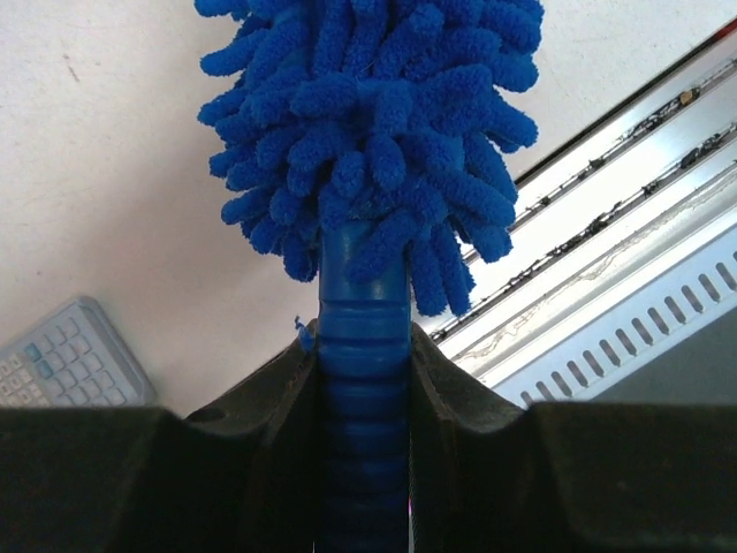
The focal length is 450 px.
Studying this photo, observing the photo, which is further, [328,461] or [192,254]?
[192,254]

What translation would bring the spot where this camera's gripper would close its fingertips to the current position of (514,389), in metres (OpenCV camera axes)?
(0.090, 0.051, 0.125)

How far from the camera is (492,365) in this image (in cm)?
27.4

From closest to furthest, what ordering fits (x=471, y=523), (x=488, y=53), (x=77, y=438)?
(x=77, y=438)
(x=471, y=523)
(x=488, y=53)

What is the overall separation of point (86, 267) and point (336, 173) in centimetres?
25.5

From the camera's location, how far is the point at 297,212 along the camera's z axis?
11.5cm

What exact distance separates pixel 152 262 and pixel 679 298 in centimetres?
32.0

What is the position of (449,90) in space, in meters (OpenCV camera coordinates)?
(0.018, -0.042, 0.102)

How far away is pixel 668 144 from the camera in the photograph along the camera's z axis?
25.4cm

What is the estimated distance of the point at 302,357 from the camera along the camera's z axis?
11.0cm

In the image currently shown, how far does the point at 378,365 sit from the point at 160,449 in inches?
3.17

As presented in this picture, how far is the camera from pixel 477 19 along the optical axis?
0.343ft

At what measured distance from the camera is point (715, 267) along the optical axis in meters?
0.257

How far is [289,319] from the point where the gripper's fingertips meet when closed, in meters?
0.141

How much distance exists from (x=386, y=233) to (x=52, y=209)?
275 millimetres

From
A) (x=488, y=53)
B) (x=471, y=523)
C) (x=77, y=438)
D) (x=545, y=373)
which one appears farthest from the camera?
(x=545, y=373)

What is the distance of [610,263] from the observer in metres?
0.262

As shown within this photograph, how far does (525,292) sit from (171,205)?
22.3cm

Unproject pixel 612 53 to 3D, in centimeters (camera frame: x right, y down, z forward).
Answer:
(13.6, -12.4, 24.9)

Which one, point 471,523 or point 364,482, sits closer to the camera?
point 471,523

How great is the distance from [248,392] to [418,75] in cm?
8.1

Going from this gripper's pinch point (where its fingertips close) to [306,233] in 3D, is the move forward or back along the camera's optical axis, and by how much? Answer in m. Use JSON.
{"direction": "back", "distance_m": 0.031}

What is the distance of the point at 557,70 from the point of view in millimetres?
253

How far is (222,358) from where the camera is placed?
28.9 centimetres

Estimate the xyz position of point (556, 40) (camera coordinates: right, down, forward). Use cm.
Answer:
(10.5, -13.2, 25.1)

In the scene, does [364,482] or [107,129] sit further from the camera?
[107,129]

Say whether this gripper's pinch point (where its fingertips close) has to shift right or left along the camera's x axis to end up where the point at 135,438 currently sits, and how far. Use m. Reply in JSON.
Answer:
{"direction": "left", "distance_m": 0.016}
